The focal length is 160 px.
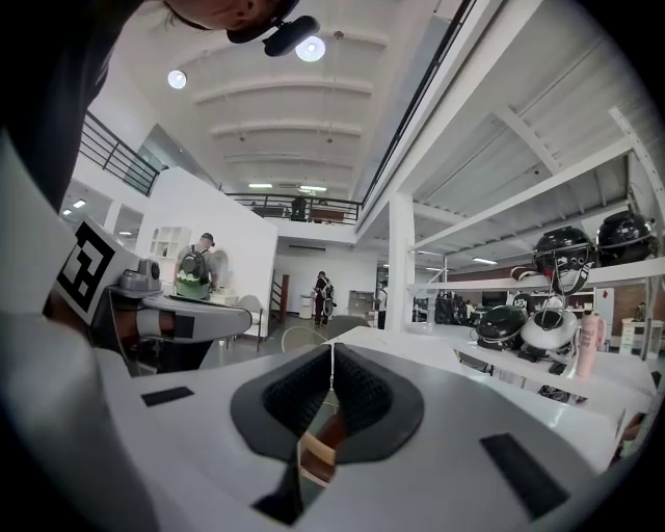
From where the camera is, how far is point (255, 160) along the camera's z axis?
511.6cm

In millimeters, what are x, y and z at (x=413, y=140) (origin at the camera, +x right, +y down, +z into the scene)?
(849, -1333, 1302)

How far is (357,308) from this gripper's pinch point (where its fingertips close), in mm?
4922

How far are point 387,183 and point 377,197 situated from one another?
1.307 feet

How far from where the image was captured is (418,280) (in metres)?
5.344

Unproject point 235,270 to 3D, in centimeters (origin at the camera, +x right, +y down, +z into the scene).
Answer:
(-166.5, 8.5, 241.1)

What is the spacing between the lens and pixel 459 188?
176.0cm

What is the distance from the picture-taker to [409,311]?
1.580 m

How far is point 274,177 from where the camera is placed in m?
6.177

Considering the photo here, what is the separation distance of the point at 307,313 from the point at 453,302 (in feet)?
12.319

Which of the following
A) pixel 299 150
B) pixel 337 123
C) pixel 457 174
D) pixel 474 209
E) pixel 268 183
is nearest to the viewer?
pixel 457 174

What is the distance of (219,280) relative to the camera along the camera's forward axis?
2.323 m

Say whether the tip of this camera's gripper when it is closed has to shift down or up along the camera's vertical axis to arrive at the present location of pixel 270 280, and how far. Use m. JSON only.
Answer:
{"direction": "down", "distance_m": 0.188}

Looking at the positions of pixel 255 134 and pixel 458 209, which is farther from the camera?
pixel 255 134

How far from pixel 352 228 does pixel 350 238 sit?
29.6 centimetres

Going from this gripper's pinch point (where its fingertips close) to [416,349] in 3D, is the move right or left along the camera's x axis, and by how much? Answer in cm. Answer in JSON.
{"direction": "right", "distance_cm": 45.7}

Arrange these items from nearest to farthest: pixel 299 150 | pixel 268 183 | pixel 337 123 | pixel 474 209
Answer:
pixel 474 209 < pixel 337 123 < pixel 299 150 < pixel 268 183

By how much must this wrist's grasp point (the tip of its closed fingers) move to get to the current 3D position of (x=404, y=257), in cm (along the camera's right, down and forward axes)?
(81.2, -14.9, 157.1)

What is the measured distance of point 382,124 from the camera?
2.709m

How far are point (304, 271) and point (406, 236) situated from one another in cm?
347.1

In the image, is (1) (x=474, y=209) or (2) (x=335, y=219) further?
(2) (x=335, y=219)

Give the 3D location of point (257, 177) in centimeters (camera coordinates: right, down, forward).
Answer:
(-344.0, -400.4, 612.6)

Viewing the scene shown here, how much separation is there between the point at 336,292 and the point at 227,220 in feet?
11.252

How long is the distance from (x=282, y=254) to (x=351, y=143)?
4243 millimetres

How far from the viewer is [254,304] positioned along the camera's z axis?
238.0 cm

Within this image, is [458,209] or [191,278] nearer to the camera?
[191,278]

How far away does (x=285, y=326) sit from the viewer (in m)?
3.408
